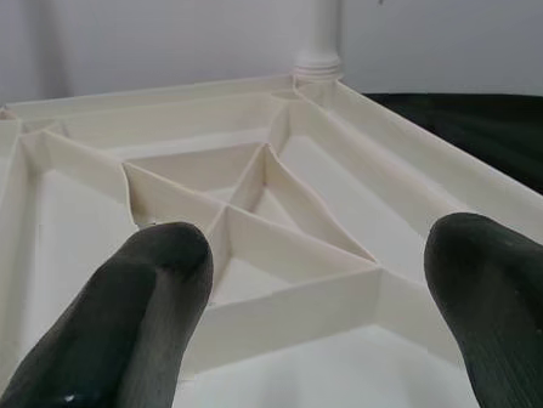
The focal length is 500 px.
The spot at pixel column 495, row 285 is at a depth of 3.0 in.
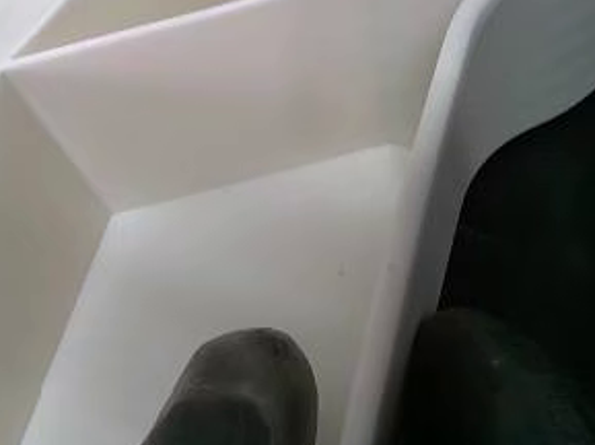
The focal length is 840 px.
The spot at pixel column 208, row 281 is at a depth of 5.1 in.
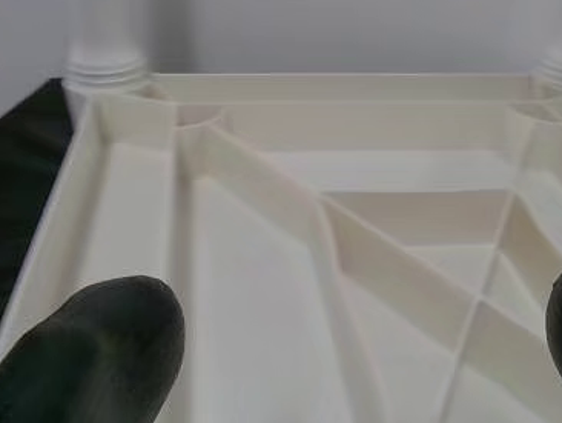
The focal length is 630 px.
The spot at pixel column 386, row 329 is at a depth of 10.1 in.
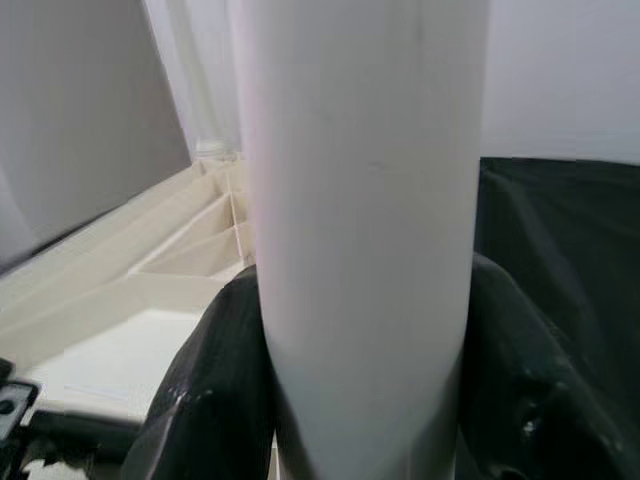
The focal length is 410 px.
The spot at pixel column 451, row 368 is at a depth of 2.5 in.
